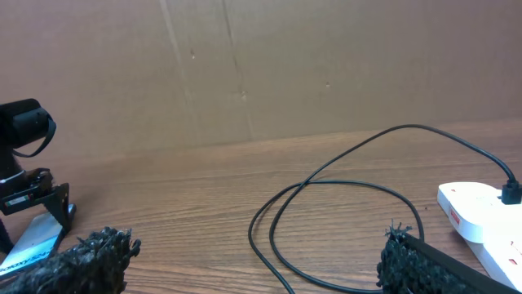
fingertip plane to the power strip: 13.3 cm.
the connector from gripper fingertips: 28.7 cm.
the power strip offset from gripper (L/R): 22.0 cm to the right.
